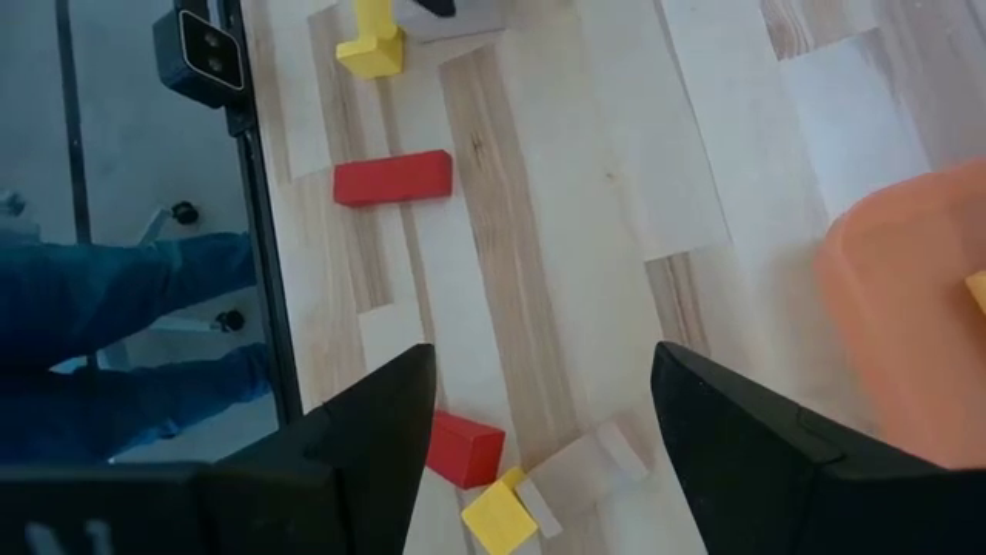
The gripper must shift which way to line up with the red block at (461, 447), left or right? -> Left.
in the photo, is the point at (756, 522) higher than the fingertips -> No.
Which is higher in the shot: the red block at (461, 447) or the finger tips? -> The finger tips.
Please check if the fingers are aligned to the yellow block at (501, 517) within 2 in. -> No.
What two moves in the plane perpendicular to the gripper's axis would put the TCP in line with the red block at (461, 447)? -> 3.1 cm to the left / 12.7 cm down.
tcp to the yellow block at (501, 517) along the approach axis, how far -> Around 9.8 cm.
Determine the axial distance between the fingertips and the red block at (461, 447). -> Around 12.9 cm.
